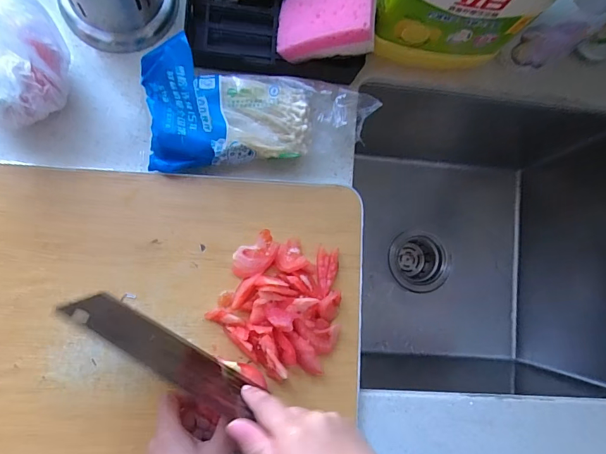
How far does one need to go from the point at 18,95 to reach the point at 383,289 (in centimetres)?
54.5

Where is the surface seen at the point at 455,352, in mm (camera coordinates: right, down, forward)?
(254, 214, 687)

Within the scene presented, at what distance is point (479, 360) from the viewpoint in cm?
69.6

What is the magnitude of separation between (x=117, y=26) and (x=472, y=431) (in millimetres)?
580

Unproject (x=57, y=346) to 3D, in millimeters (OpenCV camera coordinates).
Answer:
(-240, 116, 370)

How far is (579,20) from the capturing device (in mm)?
443

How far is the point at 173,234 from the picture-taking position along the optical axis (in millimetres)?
405

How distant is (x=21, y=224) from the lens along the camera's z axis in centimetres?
37.6

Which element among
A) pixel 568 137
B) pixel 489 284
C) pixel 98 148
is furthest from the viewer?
pixel 489 284

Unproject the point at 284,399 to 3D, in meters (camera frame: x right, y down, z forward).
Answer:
(-0.019, 0.180, 0.405)

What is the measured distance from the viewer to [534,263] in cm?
72.6

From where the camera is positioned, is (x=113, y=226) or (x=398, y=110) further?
(x=398, y=110)

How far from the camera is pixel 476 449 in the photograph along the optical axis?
17.70 inches

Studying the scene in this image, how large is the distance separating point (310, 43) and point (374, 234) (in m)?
0.35

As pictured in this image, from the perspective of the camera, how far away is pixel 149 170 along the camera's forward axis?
41.1 cm

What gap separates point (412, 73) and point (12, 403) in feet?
1.78

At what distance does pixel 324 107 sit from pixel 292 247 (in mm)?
149

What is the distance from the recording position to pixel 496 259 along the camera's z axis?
2.382ft

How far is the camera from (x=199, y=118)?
1.286ft

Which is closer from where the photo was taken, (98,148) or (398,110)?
(98,148)

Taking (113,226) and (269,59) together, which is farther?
(269,59)

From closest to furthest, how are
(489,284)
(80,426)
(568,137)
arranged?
(80,426)
(568,137)
(489,284)

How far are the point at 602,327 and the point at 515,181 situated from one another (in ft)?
0.87
